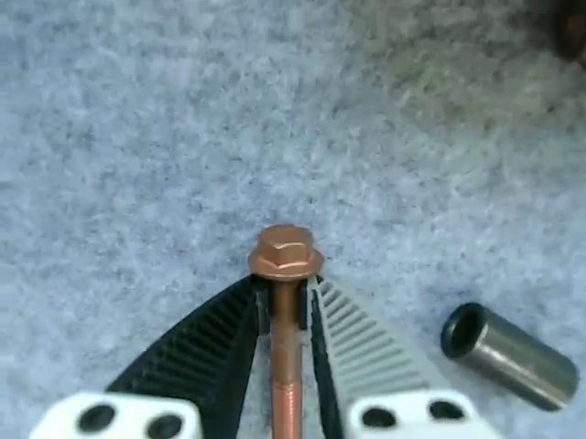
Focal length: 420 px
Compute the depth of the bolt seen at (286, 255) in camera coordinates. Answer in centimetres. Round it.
11cm

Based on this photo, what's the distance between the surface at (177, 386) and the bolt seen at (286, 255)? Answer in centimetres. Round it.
4cm

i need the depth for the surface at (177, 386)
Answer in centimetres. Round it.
8cm

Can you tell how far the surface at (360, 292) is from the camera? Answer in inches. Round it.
5in

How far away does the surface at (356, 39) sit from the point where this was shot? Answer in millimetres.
98mm

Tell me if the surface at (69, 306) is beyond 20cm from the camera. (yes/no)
no

